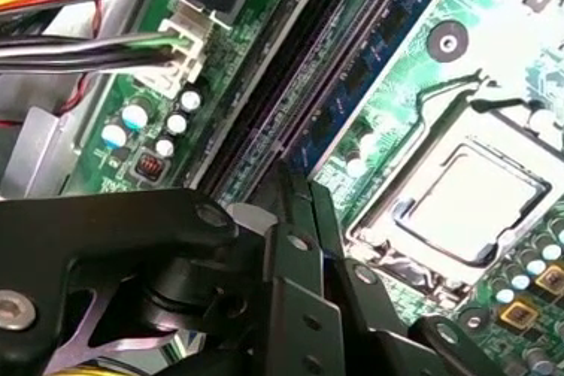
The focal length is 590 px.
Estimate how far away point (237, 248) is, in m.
0.119
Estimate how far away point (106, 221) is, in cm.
9.8
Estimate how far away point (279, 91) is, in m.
0.179
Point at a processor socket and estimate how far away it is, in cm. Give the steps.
Position in the image: (481, 176)
Edge pixels: (414, 285), (523, 103)
Apparent size = √((523 − 414)² + (285 − 103)²) = 212 px
Physical size ≈ 7.1 cm
Depth = focal length × physical size / apparent size = 590 × 7.1 / 212 = 19.8 cm
